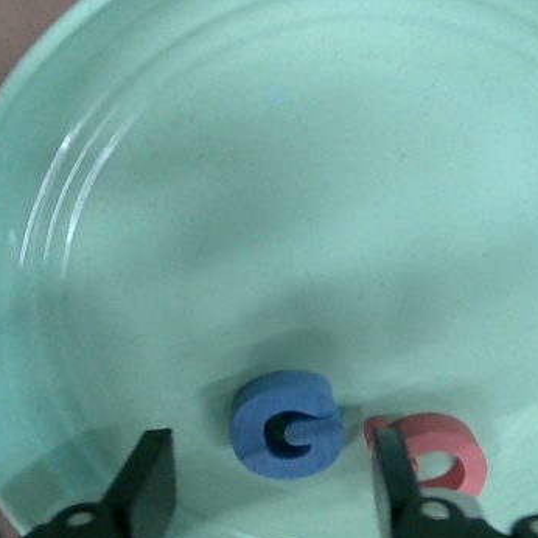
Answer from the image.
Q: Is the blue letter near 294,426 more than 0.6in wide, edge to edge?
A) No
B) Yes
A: B) Yes
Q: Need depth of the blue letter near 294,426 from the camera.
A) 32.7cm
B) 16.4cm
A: B) 16.4cm
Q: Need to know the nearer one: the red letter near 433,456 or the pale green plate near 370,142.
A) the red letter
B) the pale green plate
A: B) the pale green plate
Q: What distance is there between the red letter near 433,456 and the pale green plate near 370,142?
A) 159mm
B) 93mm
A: B) 93mm
